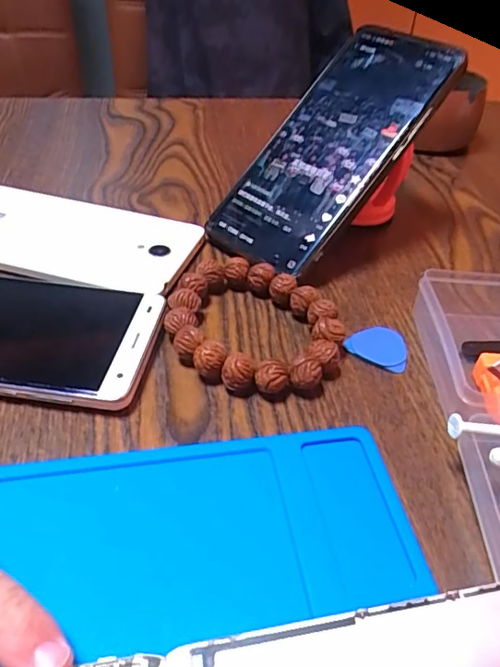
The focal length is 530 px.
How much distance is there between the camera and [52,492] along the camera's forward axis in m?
0.194

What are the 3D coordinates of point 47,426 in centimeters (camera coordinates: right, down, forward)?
(-8.2, 3.7, 21.4)

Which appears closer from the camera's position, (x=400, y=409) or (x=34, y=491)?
(x=34, y=491)

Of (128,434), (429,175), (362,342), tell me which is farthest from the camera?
(429,175)

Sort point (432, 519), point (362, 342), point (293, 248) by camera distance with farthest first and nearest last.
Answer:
point (293, 248) > point (362, 342) > point (432, 519)

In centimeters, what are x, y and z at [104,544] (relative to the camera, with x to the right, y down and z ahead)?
(-5.4, 7.8, 19.7)

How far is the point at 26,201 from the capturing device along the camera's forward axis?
35.3 centimetres

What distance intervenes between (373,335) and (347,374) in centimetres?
2.9

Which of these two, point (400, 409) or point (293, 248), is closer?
point (400, 409)

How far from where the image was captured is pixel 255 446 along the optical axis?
8.19 inches

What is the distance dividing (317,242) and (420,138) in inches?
8.55

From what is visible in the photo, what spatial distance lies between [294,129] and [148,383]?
184 millimetres

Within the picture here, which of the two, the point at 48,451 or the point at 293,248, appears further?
the point at 293,248

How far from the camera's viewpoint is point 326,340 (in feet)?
0.789

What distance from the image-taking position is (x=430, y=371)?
0.820ft

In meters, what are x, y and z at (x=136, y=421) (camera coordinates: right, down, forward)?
(-0.046, 0.036, 0.217)

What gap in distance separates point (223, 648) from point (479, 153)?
0.447m

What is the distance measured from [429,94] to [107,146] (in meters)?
0.246

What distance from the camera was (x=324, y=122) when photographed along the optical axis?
313mm

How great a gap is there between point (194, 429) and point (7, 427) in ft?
0.244

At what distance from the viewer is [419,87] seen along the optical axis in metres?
0.299

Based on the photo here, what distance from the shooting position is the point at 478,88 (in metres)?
0.416

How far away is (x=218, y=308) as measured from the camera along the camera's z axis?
276mm
